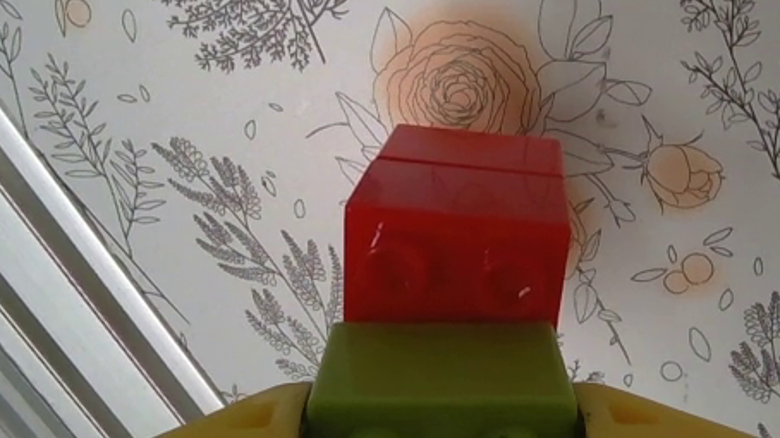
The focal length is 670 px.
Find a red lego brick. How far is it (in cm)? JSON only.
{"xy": [449, 244], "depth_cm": 9.2}
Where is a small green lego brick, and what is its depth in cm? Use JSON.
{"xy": [440, 425], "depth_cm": 7.8}
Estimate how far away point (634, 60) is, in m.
0.156
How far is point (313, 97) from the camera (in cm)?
17.1
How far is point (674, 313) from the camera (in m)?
0.177
